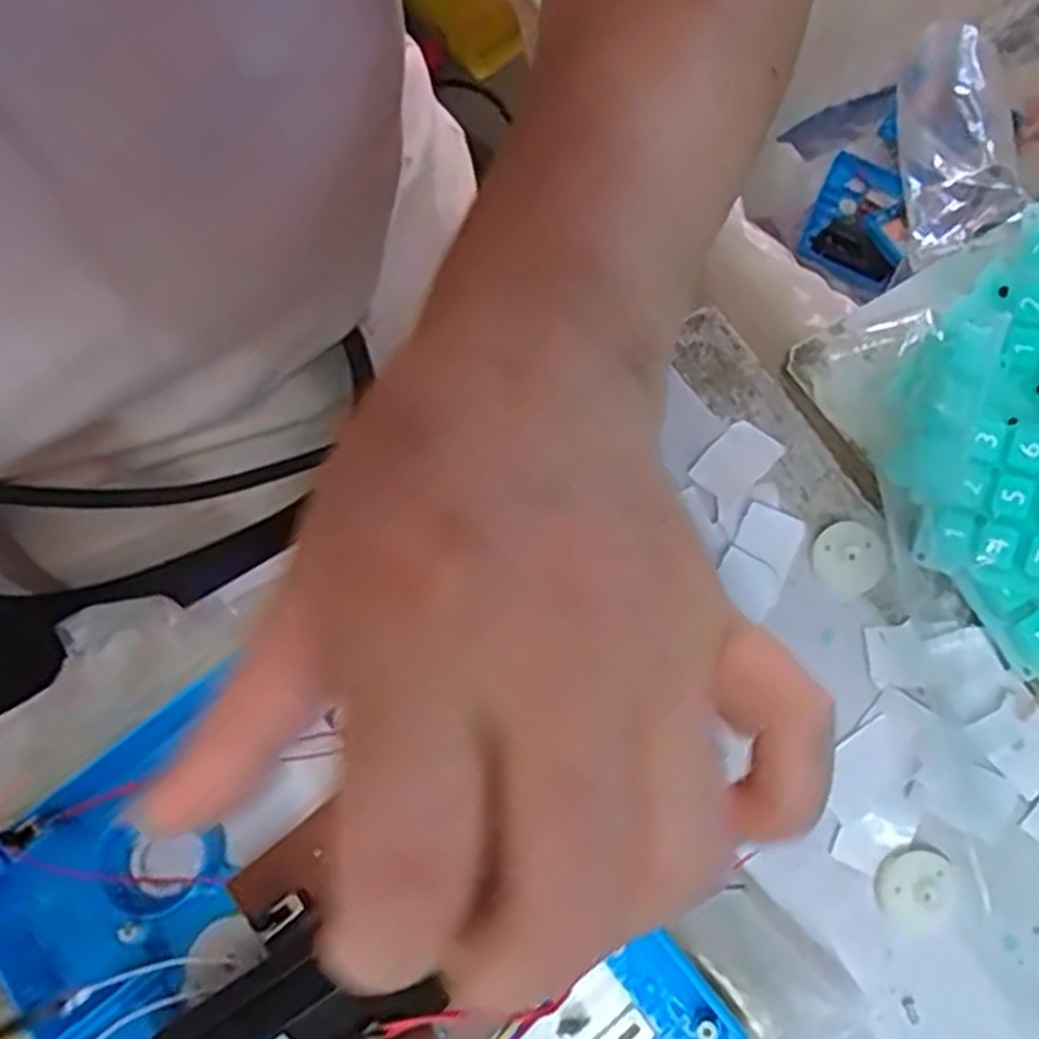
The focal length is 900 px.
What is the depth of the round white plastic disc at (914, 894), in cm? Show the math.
Edges: (914, 844), (914, 932)
Actual size ≈ 2.5 cm
Size in pixels = 932 - 844 = 88 px
Depth = focal length · actual size / size in pixels = 900 · 2.5 / 88 = 25.6 cm
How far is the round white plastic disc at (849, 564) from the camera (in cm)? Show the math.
Edges: (849, 520), (849, 599)
Actual size ≈ 2.5 cm
Size in pixels = 599 - 520 = 79 px
Depth = focal length · actual size / size in pixels = 900 · 2.5 / 79 = 28.5 cm
